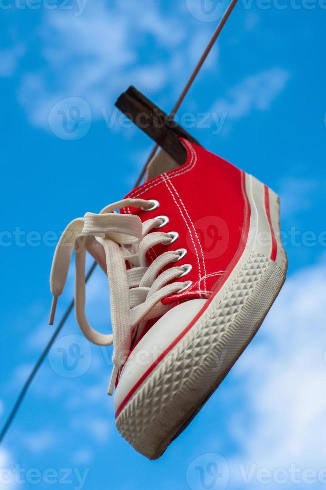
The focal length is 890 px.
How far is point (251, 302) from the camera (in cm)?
53.2
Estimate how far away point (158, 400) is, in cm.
50.3
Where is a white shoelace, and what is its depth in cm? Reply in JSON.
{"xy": [122, 281], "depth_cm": 57.2}
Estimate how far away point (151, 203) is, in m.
0.64
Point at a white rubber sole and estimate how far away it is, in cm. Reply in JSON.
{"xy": [210, 337], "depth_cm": 51.3}
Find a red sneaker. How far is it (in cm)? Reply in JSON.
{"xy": [179, 288], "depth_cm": 56.1}
